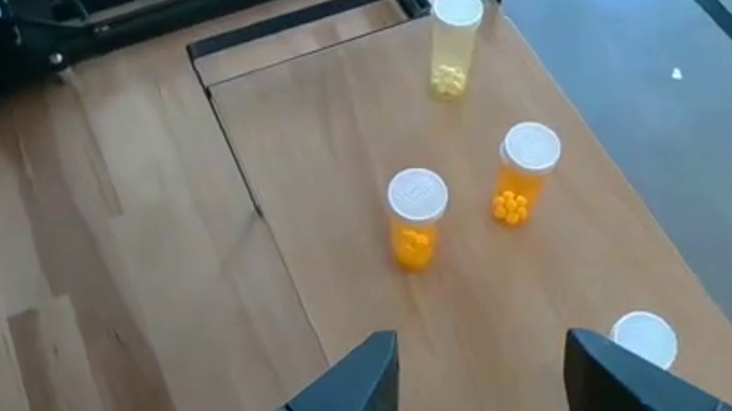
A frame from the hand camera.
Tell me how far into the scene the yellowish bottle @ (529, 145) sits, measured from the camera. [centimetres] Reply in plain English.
The distance between the lens and the yellowish bottle @ (529, 145) is 27.1 cm.
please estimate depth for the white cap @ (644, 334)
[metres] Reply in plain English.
The white cap @ (644, 334) lies at roughly 0.236 m from the camera.
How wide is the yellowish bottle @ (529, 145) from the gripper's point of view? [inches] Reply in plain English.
The width of the yellowish bottle @ (529, 145) is 0.9 in.
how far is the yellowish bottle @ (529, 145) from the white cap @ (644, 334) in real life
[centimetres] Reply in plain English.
The distance of the white cap @ (644, 334) from the yellowish bottle @ (529, 145) is about 9.8 cm.
